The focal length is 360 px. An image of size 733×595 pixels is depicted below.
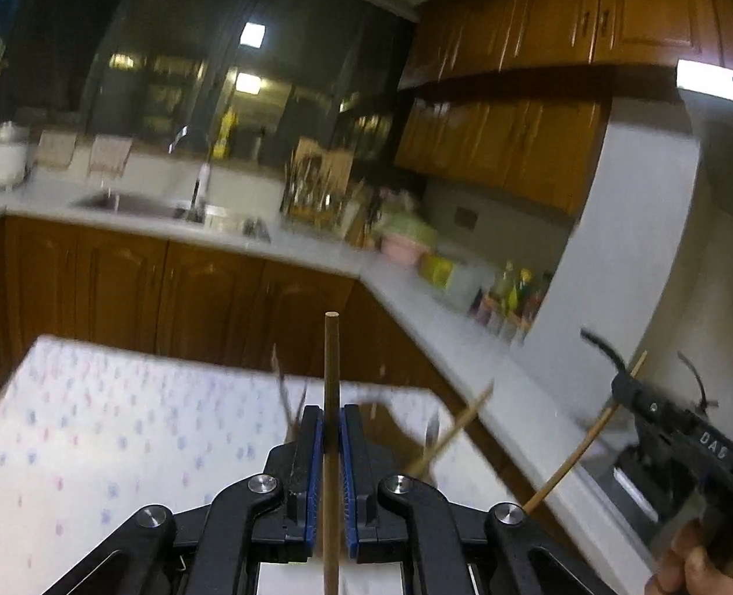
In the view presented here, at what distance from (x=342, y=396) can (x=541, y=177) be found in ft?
2.840

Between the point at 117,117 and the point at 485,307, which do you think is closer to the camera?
the point at 485,307

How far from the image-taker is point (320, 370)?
1.482 metres

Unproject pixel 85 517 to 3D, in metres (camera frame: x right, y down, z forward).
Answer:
(-0.275, 0.217, 0.223)

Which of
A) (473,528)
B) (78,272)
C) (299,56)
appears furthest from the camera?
(299,56)

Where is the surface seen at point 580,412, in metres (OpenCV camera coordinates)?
(0.546, 0.273, 0.756)

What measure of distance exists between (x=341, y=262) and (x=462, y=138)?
2.375ft

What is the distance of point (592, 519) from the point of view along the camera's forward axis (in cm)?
41.3

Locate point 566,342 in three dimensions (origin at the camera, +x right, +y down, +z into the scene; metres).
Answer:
(0.538, 0.108, 0.854)

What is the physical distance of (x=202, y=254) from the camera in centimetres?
112.8

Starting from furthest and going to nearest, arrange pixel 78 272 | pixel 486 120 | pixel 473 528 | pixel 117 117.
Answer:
pixel 117 117 > pixel 486 120 > pixel 78 272 > pixel 473 528

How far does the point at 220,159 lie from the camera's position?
1.475 metres

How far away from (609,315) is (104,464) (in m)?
1.021

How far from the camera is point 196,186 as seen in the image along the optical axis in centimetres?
139.0

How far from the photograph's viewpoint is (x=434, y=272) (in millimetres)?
1445

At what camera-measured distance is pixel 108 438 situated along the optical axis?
331mm

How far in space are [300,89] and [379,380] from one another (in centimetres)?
150.9

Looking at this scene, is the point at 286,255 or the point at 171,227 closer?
the point at 171,227

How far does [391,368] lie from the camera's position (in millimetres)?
1024

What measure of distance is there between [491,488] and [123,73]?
86.12 inches

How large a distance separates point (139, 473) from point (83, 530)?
0.107m

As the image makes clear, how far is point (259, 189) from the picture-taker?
1595 mm

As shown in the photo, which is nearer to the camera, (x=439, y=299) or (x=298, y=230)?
(x=439, y=299)
